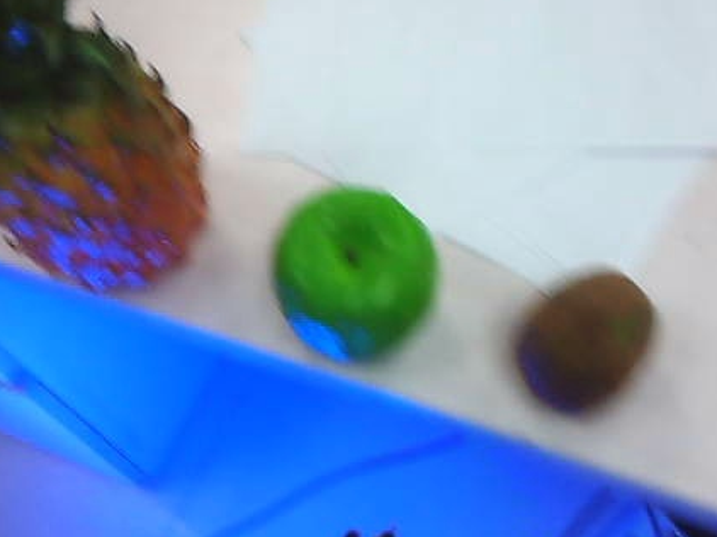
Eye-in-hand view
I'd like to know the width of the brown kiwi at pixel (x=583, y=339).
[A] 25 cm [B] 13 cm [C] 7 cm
[C]
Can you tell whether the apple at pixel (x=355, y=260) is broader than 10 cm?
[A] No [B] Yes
[A]
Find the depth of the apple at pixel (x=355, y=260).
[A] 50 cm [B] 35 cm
[B]
